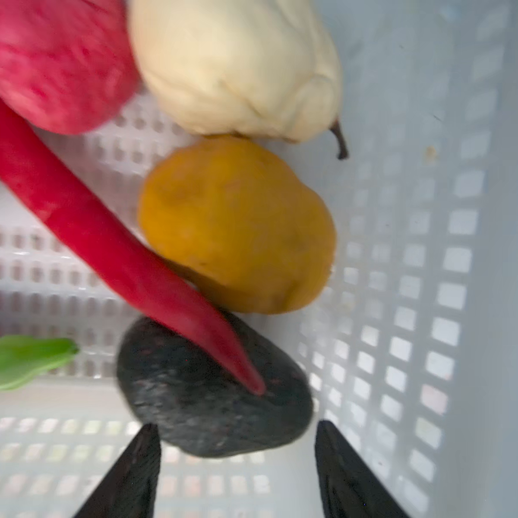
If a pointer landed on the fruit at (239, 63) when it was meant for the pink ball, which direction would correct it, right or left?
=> left
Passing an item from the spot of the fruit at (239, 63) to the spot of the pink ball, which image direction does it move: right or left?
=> left
